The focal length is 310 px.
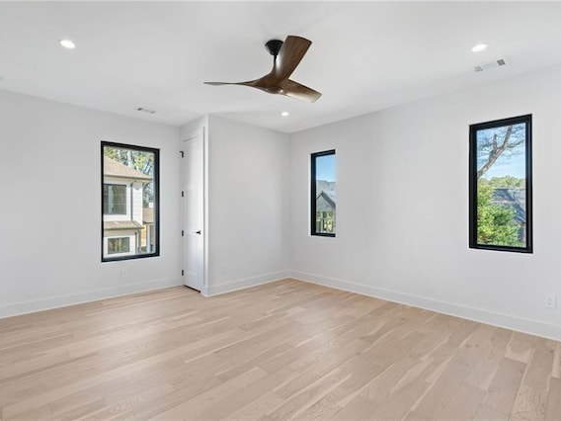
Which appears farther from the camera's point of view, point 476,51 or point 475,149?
point 475,149

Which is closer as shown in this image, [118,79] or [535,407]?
[535,407]

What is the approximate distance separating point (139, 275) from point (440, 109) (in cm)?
475

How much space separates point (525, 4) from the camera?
2.17m

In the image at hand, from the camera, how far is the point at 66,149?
4018 millimetres

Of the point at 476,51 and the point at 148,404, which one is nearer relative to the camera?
the point at 148,404

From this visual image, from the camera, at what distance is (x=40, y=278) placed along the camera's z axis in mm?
3819

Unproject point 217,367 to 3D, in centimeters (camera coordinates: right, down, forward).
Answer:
(-51, 127, 251)

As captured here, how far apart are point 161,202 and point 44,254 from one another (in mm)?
1671

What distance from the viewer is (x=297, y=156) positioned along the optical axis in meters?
5.65

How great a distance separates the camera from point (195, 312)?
12.5ft

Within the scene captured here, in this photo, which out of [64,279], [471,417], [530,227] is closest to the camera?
[471,417]

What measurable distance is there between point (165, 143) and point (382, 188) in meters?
3.45

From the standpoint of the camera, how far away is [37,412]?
1938mm

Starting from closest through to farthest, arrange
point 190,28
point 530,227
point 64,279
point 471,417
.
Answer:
point 471,417
point 190,28
point 530,227
point 64,279

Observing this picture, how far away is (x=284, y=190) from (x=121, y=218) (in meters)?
2.73

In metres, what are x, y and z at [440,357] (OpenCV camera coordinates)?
(1.37, 1.26, 2.70)

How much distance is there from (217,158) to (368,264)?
274 centimetres

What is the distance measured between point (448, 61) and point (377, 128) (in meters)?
1.51

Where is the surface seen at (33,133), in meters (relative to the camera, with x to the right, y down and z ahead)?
(-3.03, -0.94, 3.76)

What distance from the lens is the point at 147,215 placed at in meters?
4.89

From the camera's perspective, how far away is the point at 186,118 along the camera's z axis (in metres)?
4.71

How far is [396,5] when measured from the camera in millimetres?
2156
